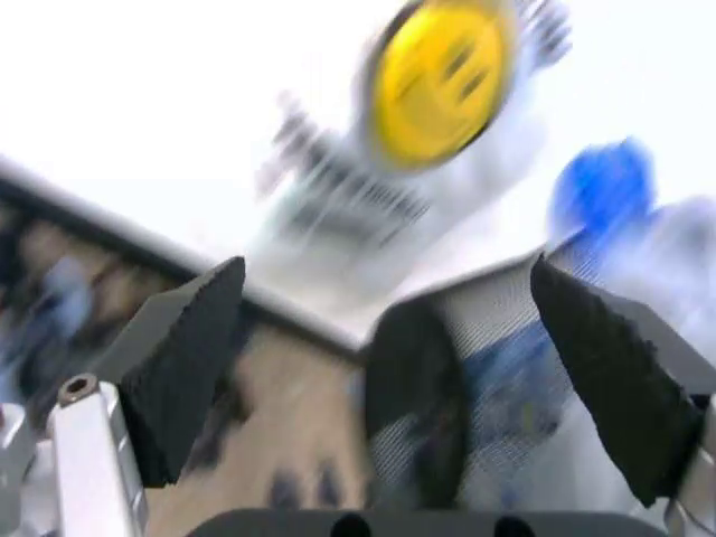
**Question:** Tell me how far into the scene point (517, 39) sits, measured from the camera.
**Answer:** 272 millimetres.

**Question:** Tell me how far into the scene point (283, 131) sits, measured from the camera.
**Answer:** 243 millimetres.

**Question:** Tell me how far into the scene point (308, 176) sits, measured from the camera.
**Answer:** 260 millimetres.

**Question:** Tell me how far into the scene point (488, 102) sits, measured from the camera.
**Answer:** 307 millimetres.

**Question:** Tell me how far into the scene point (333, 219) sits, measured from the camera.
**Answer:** 305 millimetres.

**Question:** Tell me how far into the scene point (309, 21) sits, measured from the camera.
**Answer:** 219 millimetres.

